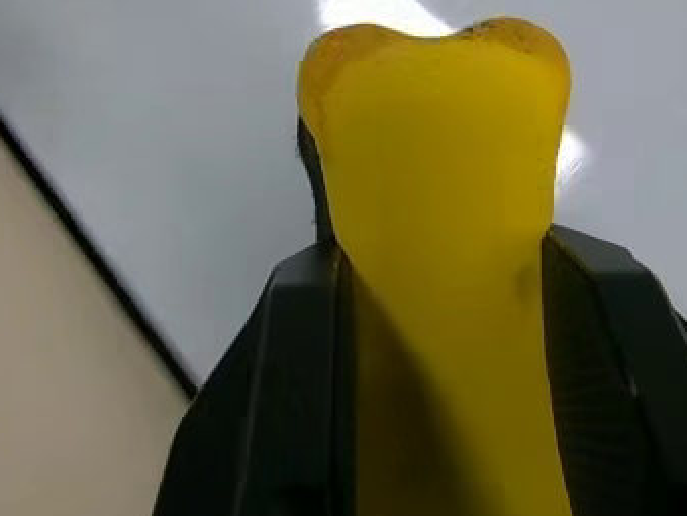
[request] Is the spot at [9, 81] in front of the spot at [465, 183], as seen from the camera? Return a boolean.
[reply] false
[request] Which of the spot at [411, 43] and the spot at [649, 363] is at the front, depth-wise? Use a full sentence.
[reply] Out of the spot at [411, 43] and the spot at [649, 363], closest to the camera is the spot at [649, 363].
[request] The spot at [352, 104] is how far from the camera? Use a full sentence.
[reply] Judging by eye, the spot at [352, 104] is 93 millimetres from the camera.
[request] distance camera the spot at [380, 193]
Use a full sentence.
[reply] The camera depth at the spot at [380, 193] is 95 millimetres.
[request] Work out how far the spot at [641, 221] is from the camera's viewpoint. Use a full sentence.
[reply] The distance from the camera to the spot at [641, 221] comes out to 157 millimetres.
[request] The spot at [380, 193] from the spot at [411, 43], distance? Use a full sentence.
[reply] The distance separating the spot at [380, 193] and the spot at [411, 43] is roughly 19 millimetres.
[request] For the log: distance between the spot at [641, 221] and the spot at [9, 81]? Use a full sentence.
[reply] Measured point to point, the spot at [641, 221] and the spot at [9, 81] are 161 millimetres apart.
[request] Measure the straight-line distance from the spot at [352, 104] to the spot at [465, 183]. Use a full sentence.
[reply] The distance of the spot at [352, 104] from the spot at [465, 183] is about 17 millimetres.
